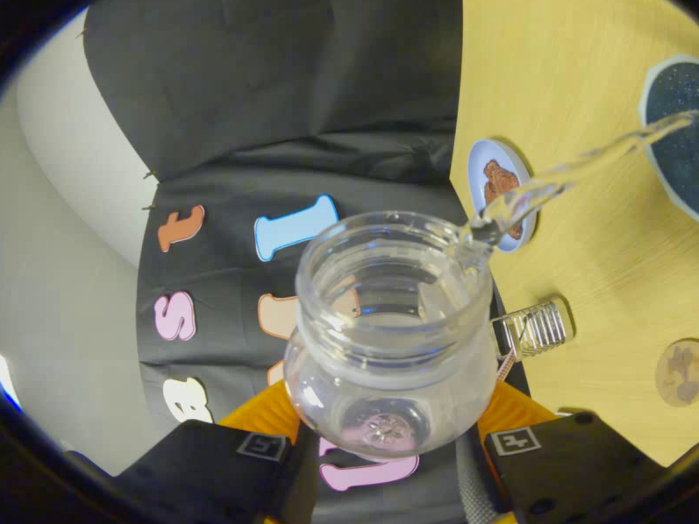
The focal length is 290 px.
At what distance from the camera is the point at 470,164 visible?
46.0 centimetres

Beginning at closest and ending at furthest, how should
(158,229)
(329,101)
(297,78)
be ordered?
(297,78) < (329,101) < (158,229)

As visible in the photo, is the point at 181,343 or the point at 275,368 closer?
the point at 275,368

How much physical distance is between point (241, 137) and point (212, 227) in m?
0.488

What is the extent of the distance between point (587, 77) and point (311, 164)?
3.285 feet

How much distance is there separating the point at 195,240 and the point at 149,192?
803 millimetres

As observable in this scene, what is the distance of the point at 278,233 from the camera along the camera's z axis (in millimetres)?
935

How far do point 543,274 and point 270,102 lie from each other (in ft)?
3.753

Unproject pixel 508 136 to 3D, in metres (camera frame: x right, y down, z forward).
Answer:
(0.238, -0.224, 0.354)

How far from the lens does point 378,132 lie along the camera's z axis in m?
0.982

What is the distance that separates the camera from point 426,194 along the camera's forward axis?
80.6cm

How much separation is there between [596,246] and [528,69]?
0.274 metres

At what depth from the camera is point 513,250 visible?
1.251ft

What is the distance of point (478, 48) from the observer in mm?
327

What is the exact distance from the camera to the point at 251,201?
1.073 m

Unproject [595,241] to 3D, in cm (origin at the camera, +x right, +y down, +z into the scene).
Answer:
(25.5, -2.3, 21.9)

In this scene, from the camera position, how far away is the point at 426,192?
0.809 metres

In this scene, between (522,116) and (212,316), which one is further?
(212,316)

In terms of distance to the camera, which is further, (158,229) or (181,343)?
(158,229)

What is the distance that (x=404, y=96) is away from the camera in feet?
2.997

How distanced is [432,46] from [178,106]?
105.7 cm

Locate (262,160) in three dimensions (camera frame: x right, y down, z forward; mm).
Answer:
(-400, -506, 1170)

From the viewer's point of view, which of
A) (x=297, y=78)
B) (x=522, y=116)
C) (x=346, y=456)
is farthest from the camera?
(x=297, y=78)
